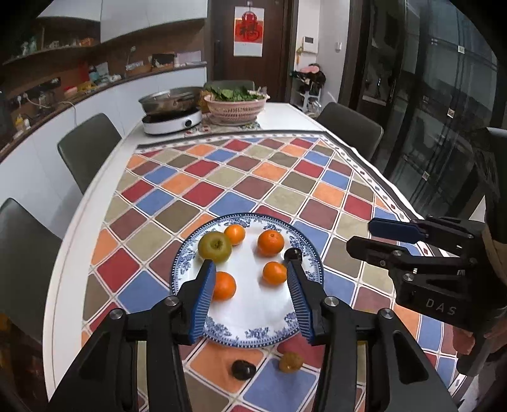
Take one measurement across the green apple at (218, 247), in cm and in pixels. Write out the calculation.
True size ~ 4.5 cm
Opposite edges: (199, 241), (231, 252)
Apparent size = sqrt((231 - 199)**2 + (252 - 241)**2) = 34 px
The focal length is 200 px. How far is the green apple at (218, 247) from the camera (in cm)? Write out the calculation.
Depth = focal length * true size / apparent size = 200 * 4.5 / 34 = 26.5 cm
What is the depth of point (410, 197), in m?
1.089
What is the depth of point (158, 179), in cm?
42.9
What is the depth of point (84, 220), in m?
0.324
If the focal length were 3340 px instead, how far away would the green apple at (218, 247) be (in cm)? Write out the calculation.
Depth = focal length * true size / apparent size = 3340 * 4.5 / 34 = 442.1 cm
